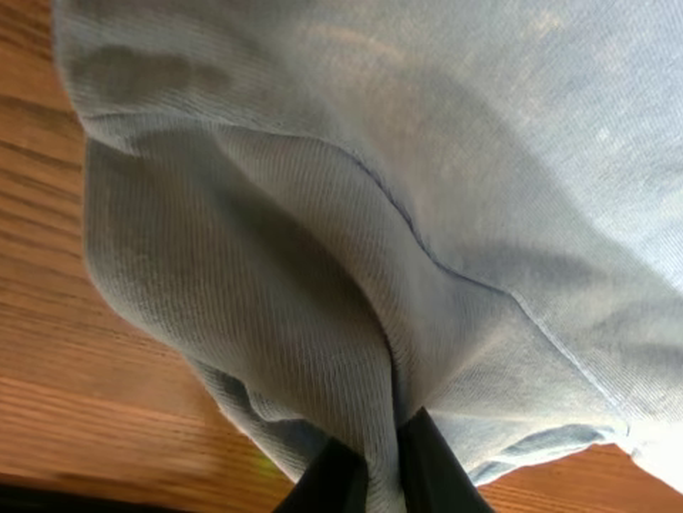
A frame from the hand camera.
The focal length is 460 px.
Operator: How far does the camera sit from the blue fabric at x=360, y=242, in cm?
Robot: 11.2 cm
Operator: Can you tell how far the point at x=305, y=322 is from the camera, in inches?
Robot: 4.0 in
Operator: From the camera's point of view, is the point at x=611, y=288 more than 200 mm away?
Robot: no
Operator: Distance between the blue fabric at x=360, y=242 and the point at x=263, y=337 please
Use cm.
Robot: 3.1 cm
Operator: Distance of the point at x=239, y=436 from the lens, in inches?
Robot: 7.6 in
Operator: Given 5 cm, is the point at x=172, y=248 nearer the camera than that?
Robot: no
